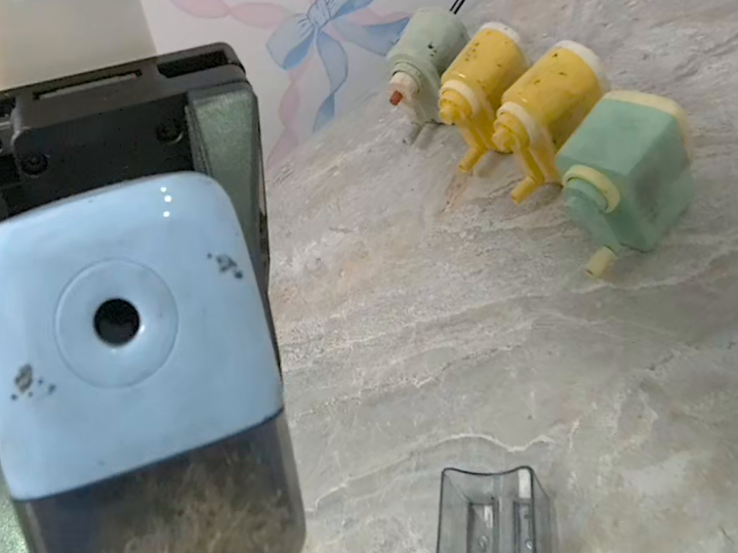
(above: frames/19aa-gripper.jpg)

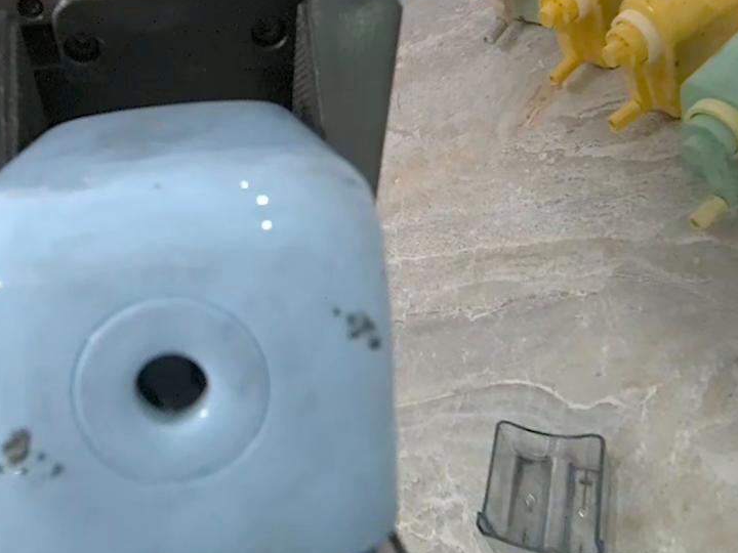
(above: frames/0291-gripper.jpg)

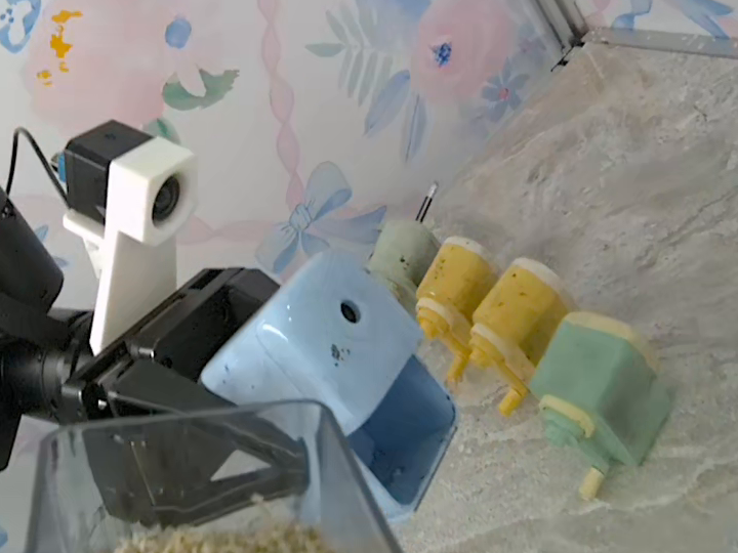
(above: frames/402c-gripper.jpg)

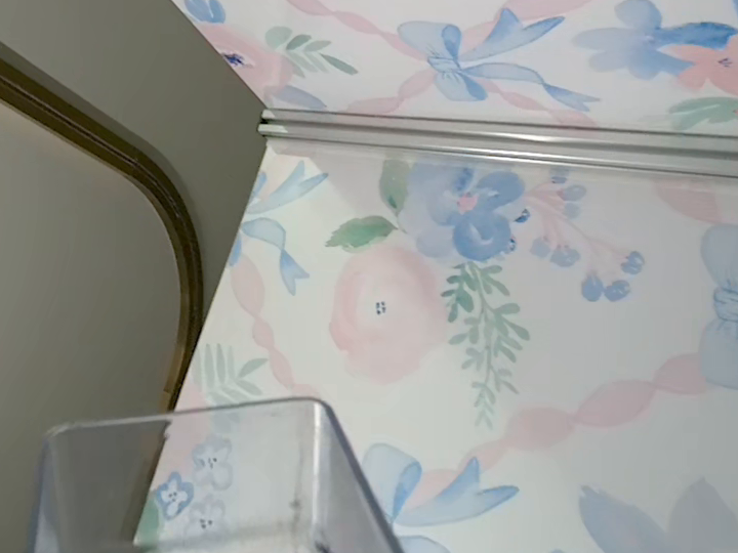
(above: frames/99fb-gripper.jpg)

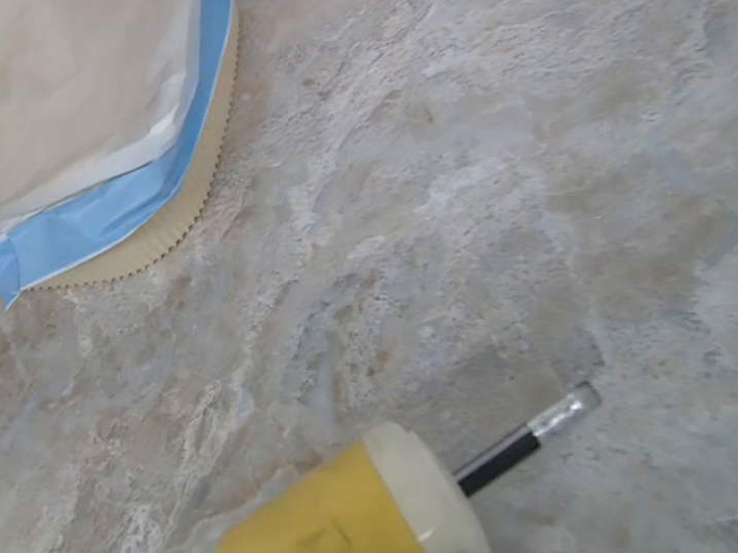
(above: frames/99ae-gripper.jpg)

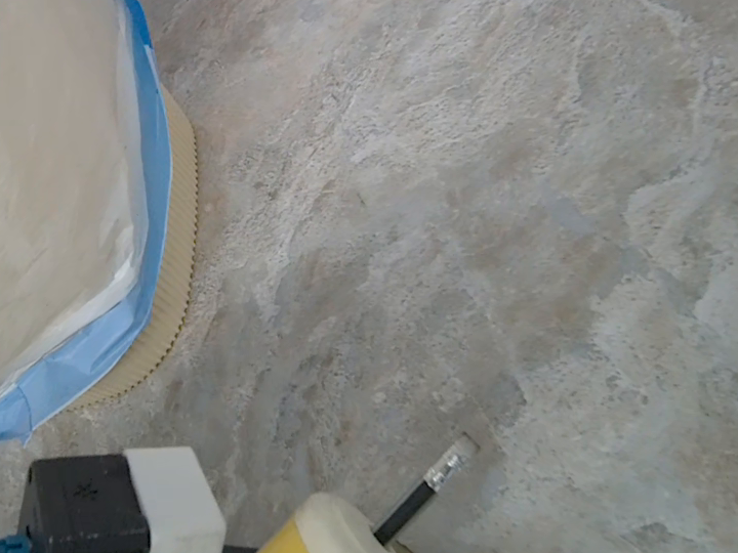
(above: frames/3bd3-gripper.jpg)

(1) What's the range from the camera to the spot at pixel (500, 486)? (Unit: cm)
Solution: Looks like 29.6 cm.
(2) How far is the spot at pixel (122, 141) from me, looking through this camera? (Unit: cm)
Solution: 29.7 cm from the camera.
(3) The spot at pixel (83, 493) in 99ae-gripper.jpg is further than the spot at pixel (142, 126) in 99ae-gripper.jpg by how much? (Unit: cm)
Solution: Around 4.4 cm deeper.
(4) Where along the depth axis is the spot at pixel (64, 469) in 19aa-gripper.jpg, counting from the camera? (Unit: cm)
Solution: 11.8 cm from the camera.
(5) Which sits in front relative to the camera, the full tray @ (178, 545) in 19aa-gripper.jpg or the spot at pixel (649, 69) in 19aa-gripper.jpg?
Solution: The full tray @ (178, 545) in 19aa-gripper.jpg is closest.
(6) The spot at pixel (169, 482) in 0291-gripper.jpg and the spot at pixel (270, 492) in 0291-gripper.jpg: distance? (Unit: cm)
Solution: approx 1.2 cm
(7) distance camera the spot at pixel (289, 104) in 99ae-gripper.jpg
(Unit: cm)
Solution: Roughly 35.1 cm.
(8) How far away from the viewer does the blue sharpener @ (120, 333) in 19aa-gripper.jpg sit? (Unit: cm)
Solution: I'd say 12.1 cm.
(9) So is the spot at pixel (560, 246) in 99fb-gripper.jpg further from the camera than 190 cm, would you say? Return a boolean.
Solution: False
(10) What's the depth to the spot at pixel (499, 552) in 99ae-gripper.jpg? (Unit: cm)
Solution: The spot at pixel (499, 552) in 99ae-gripper.jpg sits about 25.2 cm away.
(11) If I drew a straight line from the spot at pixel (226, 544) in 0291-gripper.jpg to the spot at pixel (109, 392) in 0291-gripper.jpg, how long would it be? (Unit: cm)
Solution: Looks like 2.2 cm.
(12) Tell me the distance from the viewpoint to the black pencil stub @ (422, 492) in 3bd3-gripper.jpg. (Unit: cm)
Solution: Around 28.3 cm.
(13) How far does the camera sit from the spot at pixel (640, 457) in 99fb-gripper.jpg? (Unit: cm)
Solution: About 70.6 cm from the camera.
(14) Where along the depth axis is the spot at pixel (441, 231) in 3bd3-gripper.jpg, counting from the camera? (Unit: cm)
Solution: That's 34.8 cm.
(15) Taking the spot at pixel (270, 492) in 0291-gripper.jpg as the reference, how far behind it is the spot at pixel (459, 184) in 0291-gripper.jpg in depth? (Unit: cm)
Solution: Depth difference is 46.0 cm.
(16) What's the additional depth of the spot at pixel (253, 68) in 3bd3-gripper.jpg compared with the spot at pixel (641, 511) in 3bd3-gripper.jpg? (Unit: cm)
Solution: About 16.1 cm further away.
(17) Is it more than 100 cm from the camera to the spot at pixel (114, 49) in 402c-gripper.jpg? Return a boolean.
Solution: False
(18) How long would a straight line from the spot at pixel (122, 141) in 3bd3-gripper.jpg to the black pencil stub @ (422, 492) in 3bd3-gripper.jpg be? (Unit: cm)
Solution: ~18.9 cm
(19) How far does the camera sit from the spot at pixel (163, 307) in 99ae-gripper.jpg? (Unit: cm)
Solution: About 31.5 cm.
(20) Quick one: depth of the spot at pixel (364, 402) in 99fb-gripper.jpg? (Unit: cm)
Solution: Somewhere near 80.9 cm.
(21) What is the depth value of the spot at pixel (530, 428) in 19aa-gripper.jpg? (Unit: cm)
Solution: 47.1 cm from the camera.
